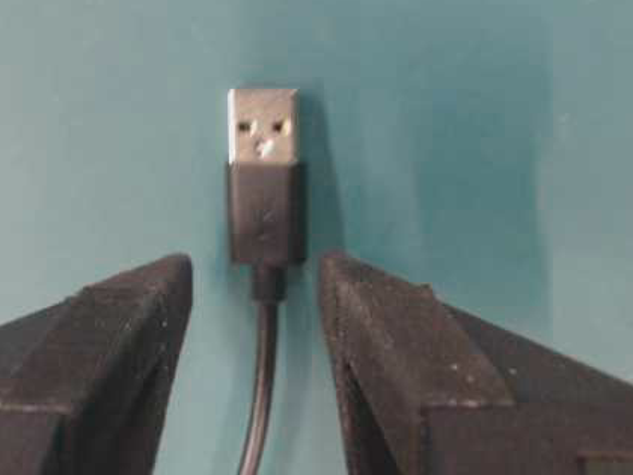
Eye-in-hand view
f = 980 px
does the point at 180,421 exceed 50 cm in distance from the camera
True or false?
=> False.
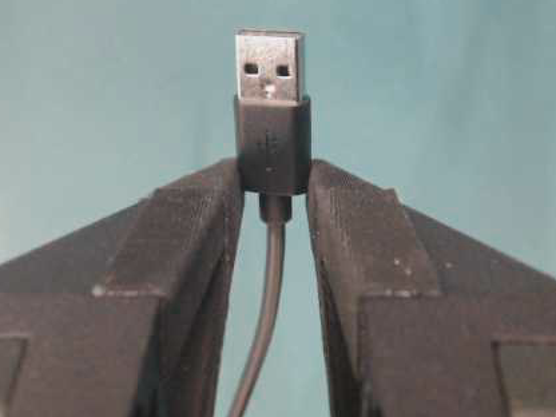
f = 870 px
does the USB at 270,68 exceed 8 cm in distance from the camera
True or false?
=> True.
